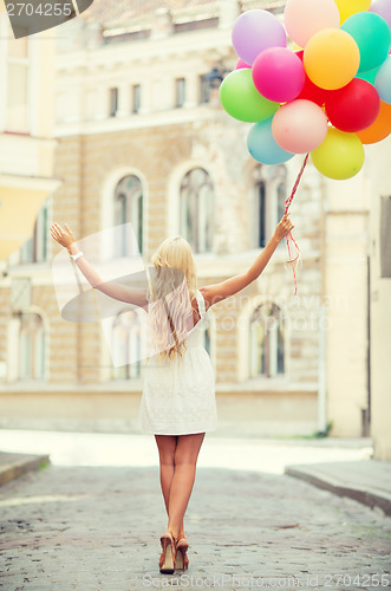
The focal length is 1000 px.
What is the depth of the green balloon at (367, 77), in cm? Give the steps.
Edges: (355, 76), (375, 76)
Physical size ≈ 12.9 cm
Size in the image = 375 − 355 = 20 px
Distance from the camera = focal length × physical size / size in the image = 1000 × 12.9 / 20 = 645.0 cm
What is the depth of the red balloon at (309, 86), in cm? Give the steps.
Edges: (295, 51), (323, 107)
Physical size ≈ 39.1 cm
Size in the image = √((323 − 295)² + (107 − 51)²) = 63 px
Distance from the camera = focal length × physical size / size in the image = 1000 × 39.1 / 63 = 620.6 cm
